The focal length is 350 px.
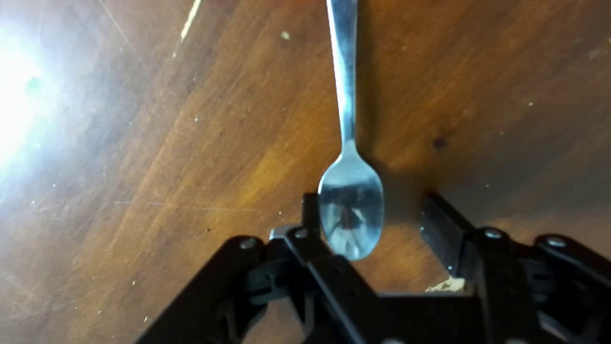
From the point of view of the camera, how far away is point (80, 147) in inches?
6.35

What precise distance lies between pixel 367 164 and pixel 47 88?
141mm

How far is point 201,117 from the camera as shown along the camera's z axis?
15.1cm

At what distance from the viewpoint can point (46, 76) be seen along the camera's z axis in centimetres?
14.6

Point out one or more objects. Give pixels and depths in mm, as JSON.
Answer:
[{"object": "metal spoon", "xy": [351, 205], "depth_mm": 159}]

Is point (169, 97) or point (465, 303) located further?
point (169, 97)

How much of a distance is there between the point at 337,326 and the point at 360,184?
8.3cm

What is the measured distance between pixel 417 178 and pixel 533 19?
7.3cm

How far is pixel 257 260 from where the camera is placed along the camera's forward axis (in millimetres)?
111

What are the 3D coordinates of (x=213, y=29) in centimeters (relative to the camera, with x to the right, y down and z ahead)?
(-3.6, -5.5, 13.4)

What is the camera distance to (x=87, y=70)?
144 mm

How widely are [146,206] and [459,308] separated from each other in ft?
0.486

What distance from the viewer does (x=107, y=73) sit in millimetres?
144

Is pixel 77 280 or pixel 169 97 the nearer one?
pixel 169 97

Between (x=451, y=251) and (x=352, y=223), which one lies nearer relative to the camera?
(x=451, y=251)

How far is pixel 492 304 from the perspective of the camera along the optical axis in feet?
0.266

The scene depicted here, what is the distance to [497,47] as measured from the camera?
131 mm

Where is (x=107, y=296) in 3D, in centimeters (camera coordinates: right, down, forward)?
(-11.9, 7.3, 20.8)
